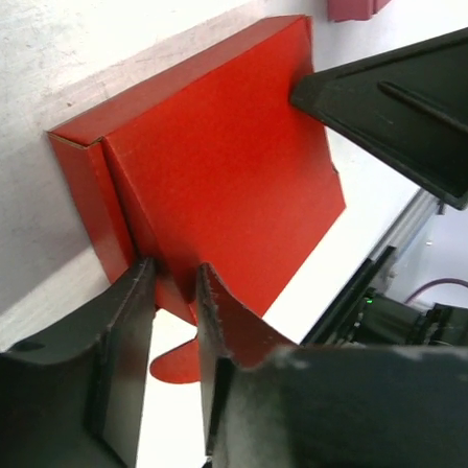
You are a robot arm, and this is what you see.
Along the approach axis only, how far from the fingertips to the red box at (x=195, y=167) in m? Approx. 0.03 m
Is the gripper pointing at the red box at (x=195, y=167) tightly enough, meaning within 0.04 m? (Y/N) Y
